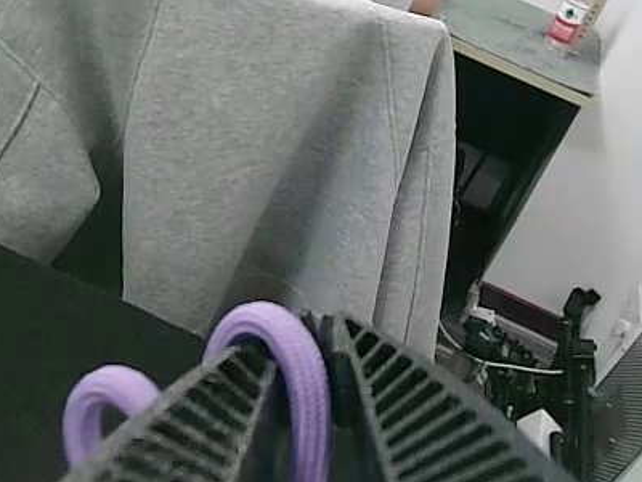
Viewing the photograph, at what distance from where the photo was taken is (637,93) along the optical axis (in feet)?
5.60

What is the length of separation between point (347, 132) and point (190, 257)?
0.20 meters

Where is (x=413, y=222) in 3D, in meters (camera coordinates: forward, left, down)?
(0.764, -0.098, -0.019)

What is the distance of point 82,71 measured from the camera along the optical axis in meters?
0.67

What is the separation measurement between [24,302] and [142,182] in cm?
18.6

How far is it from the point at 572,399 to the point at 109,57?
4.174 feet

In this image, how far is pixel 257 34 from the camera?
62.0cm

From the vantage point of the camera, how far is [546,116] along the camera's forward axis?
1.82 metres

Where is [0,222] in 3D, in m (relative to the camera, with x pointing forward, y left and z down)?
(0.714, 0.304, -0.018)

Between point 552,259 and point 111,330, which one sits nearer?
point 111,330

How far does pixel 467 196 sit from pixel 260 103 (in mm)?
1460

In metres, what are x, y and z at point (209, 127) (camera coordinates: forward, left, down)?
(0.667, 0.102, -0.104)

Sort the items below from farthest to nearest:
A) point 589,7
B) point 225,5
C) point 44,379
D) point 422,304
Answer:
point 589,7, point 422,304, point 225,5, point 44,379

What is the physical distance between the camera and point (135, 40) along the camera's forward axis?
63.5cm

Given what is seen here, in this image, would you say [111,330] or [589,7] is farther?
[589,7]

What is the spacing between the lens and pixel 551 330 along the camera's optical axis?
1.94m

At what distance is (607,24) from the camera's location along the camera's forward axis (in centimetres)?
187.2

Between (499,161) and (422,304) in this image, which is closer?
(422,304)

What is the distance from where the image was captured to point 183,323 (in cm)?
77.8

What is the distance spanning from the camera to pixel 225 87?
2.120 ft

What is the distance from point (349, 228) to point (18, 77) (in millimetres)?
338

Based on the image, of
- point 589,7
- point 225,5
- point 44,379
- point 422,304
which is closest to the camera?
point 44,379

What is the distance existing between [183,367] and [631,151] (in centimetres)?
146.4
